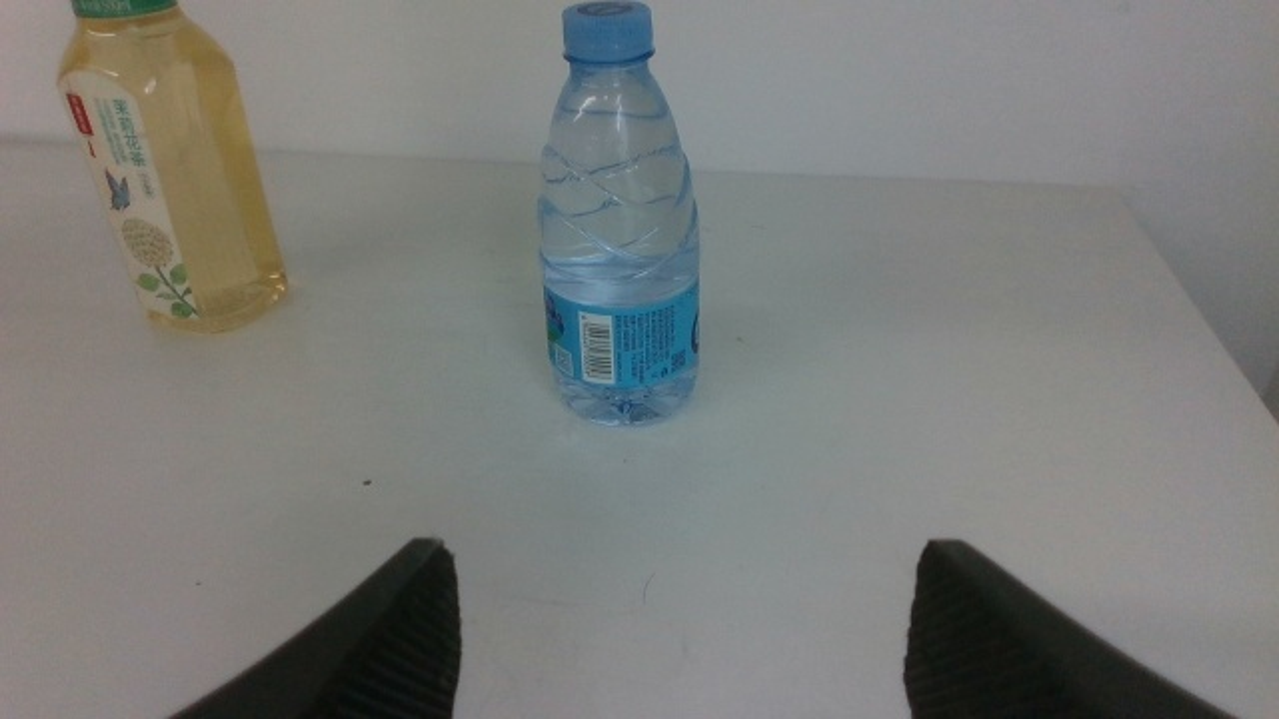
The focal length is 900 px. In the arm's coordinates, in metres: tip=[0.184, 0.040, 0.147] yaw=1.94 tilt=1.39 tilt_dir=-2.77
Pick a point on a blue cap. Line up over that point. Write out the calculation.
Blue cap: pixel (614, 28)
Spot straight below the gripper: below the image
Error right in the image ≈ -0.015 m
Error up in the image ≈ 0.238 m
Image right, in the arm's axes = (cos(yaw), sin(yaw)) = (cos(1.94), sin(1.94)) = (-0.361, 0.933)
Image up, in the arm's axes = (-sin(yaw), cos(yaw)) = (-0.933, -0.361)
Move = error right * image right + error up * image up = -0.015 * (-0.361, 0.933) + 0.238 * (-0.933, -0.361) = (-0.217, -0.100) m
Goal = tip + move = (0.184, 0.040) + (-0.217, -0.100) = (-0.033, -0.060) m
Length of the move = sqrt((-0.217)^2 + (-0.100)^2) = 0.239 m
Lined up before the move (within 0.02 m)? 0.239 >= 0.02, so no
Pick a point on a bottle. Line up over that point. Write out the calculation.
Bottle: pixel (614, 202)
Spot straight below the gripper: below the image
Error right in the image ≈ -0.017 m
Error up in the image ≈ 0.228 m
Image right, in the arm's axes = (cos(yaw), sin(yaw)) = (cos(1.94), sin(1.94)) = (-0.361, 0.933)
Image up, in the arm's axes = (-sin(yaw), cos(yaw)) = (-0.933, -0.361)
Move = error right * image right + error up * image up = -0.017 * (-0.361, 0.933) + 0.228 * (-0.933, -0.361) = (-0.207, -0.098) m
Goal = tip + move = (0.184, 0.040) + (-0.207, -0.098) = (-0.023, -0.058) m
Length of the move = sqrt((-0.207)^2 + (-0.098)^2) = 0.229 m
Lined up before the move (within 0.02 m)? 0.229 >= 0.02, so no
